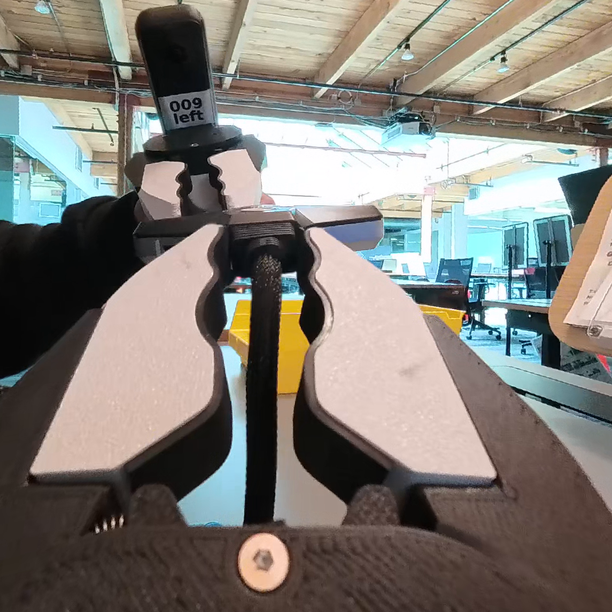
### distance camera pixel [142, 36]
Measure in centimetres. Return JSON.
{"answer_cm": 25.2}

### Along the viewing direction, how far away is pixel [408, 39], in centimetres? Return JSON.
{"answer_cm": 457.1}

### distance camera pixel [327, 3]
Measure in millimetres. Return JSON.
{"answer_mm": 3877}

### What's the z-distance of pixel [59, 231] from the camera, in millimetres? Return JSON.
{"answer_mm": 375}

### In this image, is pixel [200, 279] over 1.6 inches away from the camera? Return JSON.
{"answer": true}

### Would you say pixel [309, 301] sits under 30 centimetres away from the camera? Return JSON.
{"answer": true}

